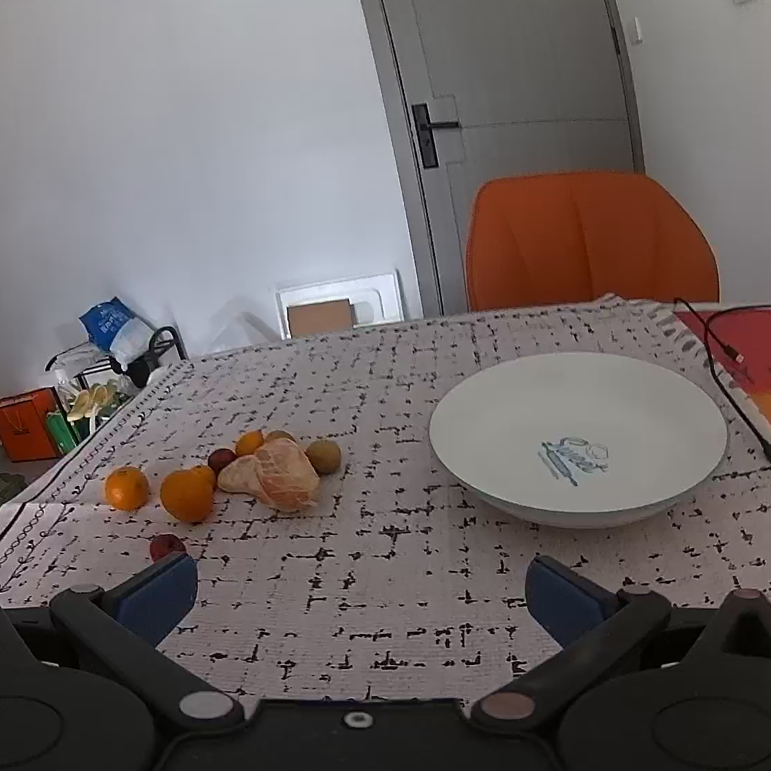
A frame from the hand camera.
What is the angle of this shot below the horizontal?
25 deg.
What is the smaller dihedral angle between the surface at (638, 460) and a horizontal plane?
5 deg.
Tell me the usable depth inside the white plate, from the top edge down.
3.4 centimeters.
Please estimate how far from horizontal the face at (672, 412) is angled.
40 deg.
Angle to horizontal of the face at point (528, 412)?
22 deg.
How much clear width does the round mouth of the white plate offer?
19.5 centimeters.
